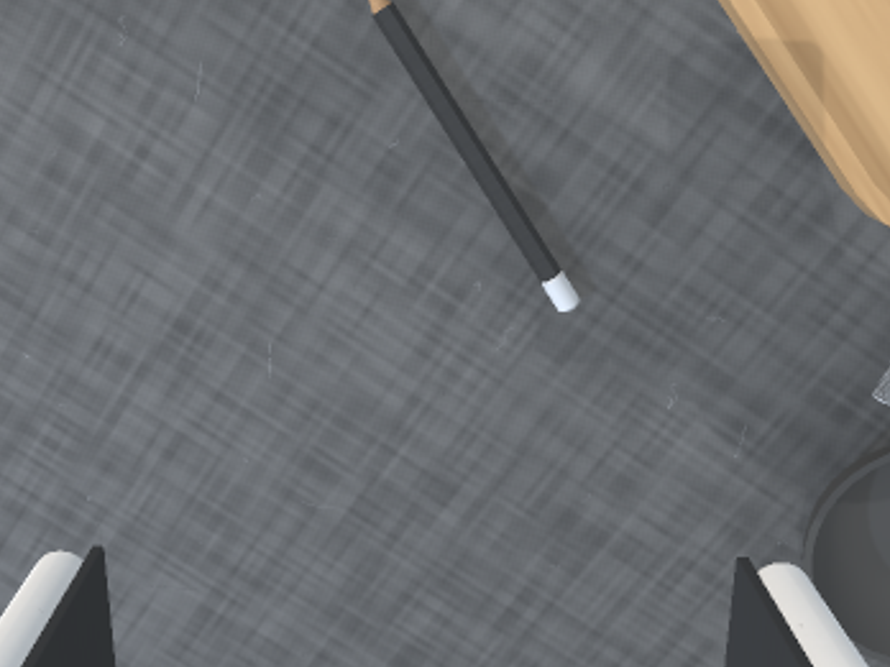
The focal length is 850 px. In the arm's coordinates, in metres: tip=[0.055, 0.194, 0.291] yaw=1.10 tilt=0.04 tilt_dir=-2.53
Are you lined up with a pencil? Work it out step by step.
Pencil: at (471, 149)
Where the gripper would land: (440, 190)
Error right in the image ≈ 0.011 m
Error up in the image ≈ 0.017 m
Image right, in the arm's axes = (cos(yaw), sin(yaw)) = (cos(1.10), sin(1.10)) = (0.454, 0.891)
Image up, in the arm's axes = (-sin(yaw), cos(yaw)) = (-0.891, 0.454)
Move = error right * image right + error up * image up = 0.011 * (0.454, 0.891) + 0.017 * (-0.891, 0.454) = (-0.010, 0.018) m
New position = tip + move = (0.055, 0.194) + (-0.010, 0.018) = (0.045, 0.212) m
Length of the move = sqrt((-0.010)^2 + 0.018^2) = 0.021 m
Lined up (within 0.02 m)? 0.021 >= 0.02, so no
